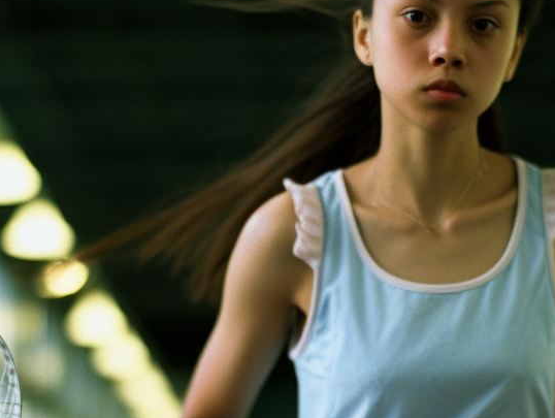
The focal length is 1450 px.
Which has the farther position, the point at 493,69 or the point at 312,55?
the point at 312,55

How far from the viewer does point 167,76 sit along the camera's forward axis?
10416mm

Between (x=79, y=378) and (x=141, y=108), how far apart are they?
7329 millimetres

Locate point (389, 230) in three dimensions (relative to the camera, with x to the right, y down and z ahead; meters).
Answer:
(0.15, 0.03, 1.90)

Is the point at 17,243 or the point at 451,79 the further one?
the point at 17,243

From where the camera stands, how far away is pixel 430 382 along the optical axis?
68.2 inches

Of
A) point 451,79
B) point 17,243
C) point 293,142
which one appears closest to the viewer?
point 451,79

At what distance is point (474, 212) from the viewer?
190cm

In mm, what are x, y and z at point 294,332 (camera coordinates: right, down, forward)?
(24, 173, 2020)

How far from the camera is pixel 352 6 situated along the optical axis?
6.92 ft

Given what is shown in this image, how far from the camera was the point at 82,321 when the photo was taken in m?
14.2

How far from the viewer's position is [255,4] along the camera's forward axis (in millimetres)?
2304

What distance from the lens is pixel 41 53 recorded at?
31.1ft

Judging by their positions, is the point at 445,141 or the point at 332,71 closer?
the point at 445,141

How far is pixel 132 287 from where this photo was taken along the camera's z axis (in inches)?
773

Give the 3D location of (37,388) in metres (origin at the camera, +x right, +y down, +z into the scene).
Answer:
(-2.34, 1.75, 14.12)

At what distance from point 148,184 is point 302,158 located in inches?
452

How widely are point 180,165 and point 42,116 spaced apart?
1.89m

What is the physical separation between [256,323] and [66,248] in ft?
28.4

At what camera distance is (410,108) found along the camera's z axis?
1.82m

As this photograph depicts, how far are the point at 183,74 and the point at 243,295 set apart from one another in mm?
8481

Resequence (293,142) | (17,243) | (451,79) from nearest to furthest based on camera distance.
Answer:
(451,79)
(293,142)
(17,243)

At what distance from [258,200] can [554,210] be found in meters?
0.50
